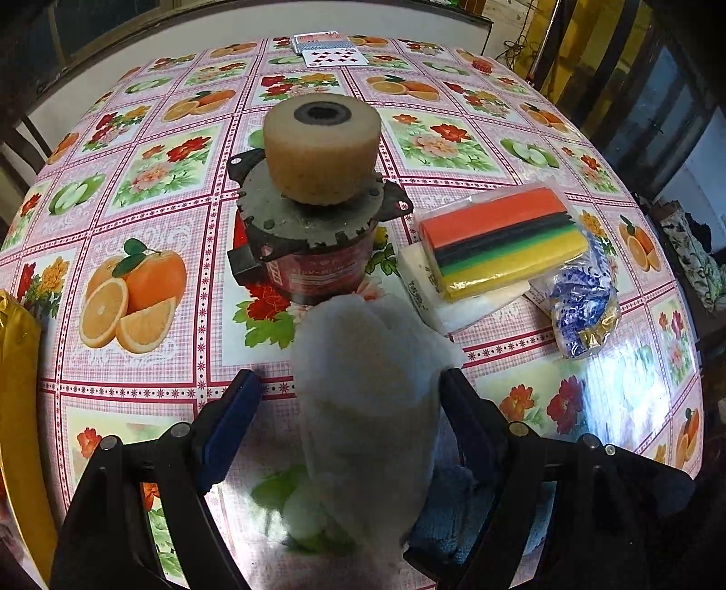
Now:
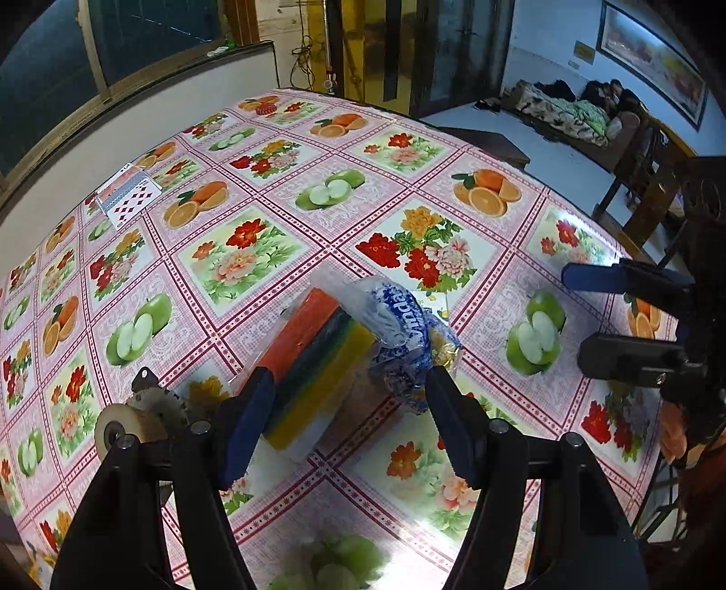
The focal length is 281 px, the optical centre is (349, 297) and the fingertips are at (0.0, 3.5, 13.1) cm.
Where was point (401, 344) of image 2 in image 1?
[595, 276]
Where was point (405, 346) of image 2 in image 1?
[598, 279]
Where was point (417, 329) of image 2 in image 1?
[608, 274]
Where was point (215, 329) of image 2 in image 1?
[398, 174]
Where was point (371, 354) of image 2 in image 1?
[565, 269]
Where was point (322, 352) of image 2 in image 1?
[528, 234]
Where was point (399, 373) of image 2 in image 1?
[578, 303]
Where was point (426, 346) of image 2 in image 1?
[608, 293]
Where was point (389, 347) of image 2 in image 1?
[585, 272]
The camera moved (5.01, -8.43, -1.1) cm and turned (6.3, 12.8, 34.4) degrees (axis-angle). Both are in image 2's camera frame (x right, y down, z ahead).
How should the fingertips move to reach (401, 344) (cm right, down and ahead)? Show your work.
Same point in image 1: (595, 276)
Lens distortion: too large to triangulate
Depth by eye ≈ 13.9 cm
Right of the camera = (x − centre x) × depth ÷ focal length = (401 − 349) × 13.9 ÷ 281 = 2.6 cm
Down from the camera = (y − centre y) × depth ÷ focal length = (344 − 297) × 13.9 ÷ 281 = 2.3 cm
From the fingertips = (right, down, depth) − fingertips = (2.6, 2.3, 13.9) − (0.0, 3.5, 13.1) = (2.6, -1.2, 0.8) cm
Would closing now pinch that exact spot? maybe
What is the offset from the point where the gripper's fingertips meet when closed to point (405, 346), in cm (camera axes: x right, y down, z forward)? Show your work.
Same point in image 1: (598, 279)
Lens distortion: too large to triangulate
Depth by eye ≈ 13.8 cm
Right of the camera = (x − centre x) × depth ÷ focal length = (405 − 349) × 13.8 ÷ 281 = 2.8 cm
Down from the camera = (y − centre y) × depth ÷ focal length = (346 − 297) × 13.8 ÷ 281 = 2.4 cm
From the fingertips = (right, down, depth) − fingertips = (2.8, 2.4, 13.8) − (0.0, 3.5, 13.1) = (2.8, -1.1, 0.7) cm
Would closing now pinch that exact spot? maybe
